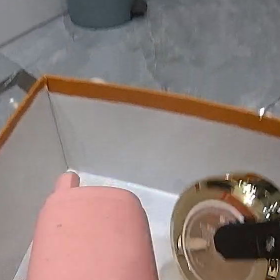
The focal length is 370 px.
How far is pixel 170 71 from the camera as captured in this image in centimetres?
112.3

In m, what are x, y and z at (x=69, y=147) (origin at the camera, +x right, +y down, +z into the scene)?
(-0.061, 0.006, 0.321)

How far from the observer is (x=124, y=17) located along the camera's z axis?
51.52 inches

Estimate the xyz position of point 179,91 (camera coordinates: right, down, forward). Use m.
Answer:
(0.114, -0.141, 1.059)

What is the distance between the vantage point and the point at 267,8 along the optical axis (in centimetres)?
142.8

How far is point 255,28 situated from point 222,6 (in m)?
0.185

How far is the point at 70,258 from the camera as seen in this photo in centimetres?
11.7

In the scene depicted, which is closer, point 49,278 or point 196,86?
point 49,278

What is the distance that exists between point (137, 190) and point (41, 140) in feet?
0.328

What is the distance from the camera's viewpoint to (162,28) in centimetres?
129.5

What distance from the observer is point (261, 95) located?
105.2 centimetres

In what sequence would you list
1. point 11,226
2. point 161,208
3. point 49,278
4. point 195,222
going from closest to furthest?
point 49,278 < point 195,222 < point 11,226 < point 161,208

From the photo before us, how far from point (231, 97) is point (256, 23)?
0.483 metres

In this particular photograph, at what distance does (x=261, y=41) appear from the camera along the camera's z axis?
124.8 cm

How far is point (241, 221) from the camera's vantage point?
168mm

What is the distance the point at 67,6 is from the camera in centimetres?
136.4

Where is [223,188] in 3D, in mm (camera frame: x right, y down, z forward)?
(42, 23, 181)

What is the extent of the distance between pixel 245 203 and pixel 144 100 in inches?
4.56

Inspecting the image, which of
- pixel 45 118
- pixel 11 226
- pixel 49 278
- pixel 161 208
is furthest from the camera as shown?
pixel 161 208

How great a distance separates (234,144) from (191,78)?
86.1 cm

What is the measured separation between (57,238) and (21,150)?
144 mm

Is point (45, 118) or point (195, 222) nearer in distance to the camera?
point (195, 222)

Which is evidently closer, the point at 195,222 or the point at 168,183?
the point at 195,222
